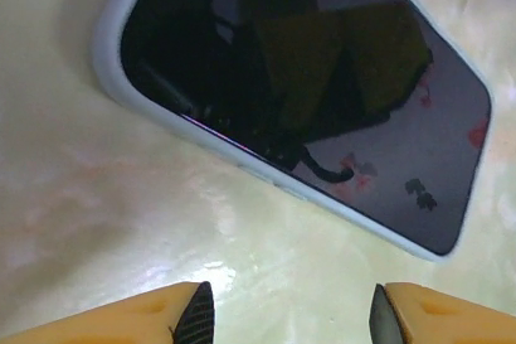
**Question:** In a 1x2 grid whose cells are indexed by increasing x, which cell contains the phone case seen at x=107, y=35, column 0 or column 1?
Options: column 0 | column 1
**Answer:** column 0

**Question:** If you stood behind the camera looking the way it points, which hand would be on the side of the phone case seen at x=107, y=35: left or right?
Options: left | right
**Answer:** left

